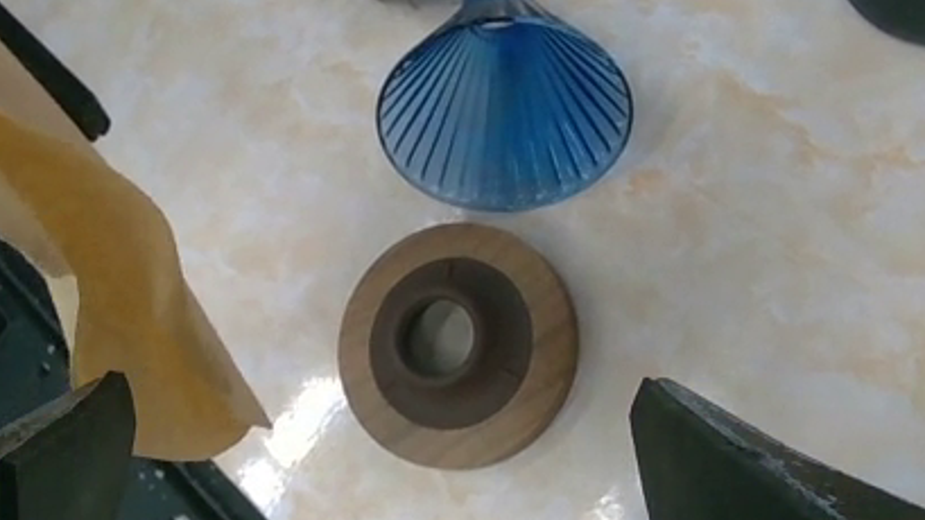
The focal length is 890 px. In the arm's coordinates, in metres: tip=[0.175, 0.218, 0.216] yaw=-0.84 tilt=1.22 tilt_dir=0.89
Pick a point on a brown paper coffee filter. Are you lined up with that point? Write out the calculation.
Brown paper coffee filter: pixel (80, 222)
Going straight down, the gripper lands at: (611, 487)
Error right in the image ≈ -0.045 m
Error up in the image ≈ 0.029 m
Image right, in the arm's axes = (cos(yaw), sin(yaw)) = (cos(-0.84), sin(-0.84)) = (0.667, -0.745)
Image up, in the arm's axes = (-sin(yaw), cos(yaw)) = (0.745, 0.667)
Move = error right × image right + error up × image up = -0.045 × (0.667, -0.745) + 0.029 × (0.745, 0.667) = (-0.008, 0.053) m
Goal = tip + move = (0.175, 0.218) + (-0.008, 0.053) = (0.167, 0.271) m
Distance to move = √((-0.008)² + 0.053²) = 0.054 m
Lined up (within 0.02 m)? 0.054 ≥ 0.02, so no
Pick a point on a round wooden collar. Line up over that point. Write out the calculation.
Round wooden collar: pixel (478, 414)
Going straight down, the gripper lands at: (611, 487)
Error right in the image ≈ -0.046 m
Error up in the image ≈ 0.028 m
Image right, in the arm's axes = (cos(yaw), sin(yaw)) = (cos(-0.84), sin(-0.84)) = (0.667, -0.745)
Image up, in the arm's axes = (-sin(yaw), cos(yaw)) = (0.745, 0.667)
Move = error right × image right + error up × image up = -0.046 × (0.667, -0.745) + 0.028 × (0.745, 0.667) = (-0.010, 0.053) m
Goal = tip + move = (0.175, 0.218) + (-0.010, 0.053) = (0.165, 0.271) m
Distance to move = √((-0.010)² + 0.053²) = 0.054 m
Lined up before moving (within 0.02 m)? 0.054 ≥ 0.02, so no
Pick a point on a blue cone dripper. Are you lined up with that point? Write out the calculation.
Blue cone dripper: pixel (503, 116)
Going straight down, the gripper lands at: (611, 487)
Error right in the image ≈ -0.027 m
Error up in the image ≈ 0.145 m
Image right, in the arm's axes = (cos(yaw), sin(yaw)) = (cos(-0.84), sin(-0.84)) = (0.667, -0.745)
Image up, in the arm's axes = (-sin(yaw), cos(yaw)) = (0.745, 0.667)
Move = error right × image right + error up × image up = -0.027 × (0.667, -0.745) + 0.145 × (0.745, 0.667) = (0.090, 0.117) m
Goal = tip + move = (0.175, 0.218) + (0.090, 0.117) = (0.265, 0.335) m
Distance to move = √(0.090² + 0.117²) = 0.148 m
Lined up (within 0.02 m)? 0.148 ≥ 0.02, so no
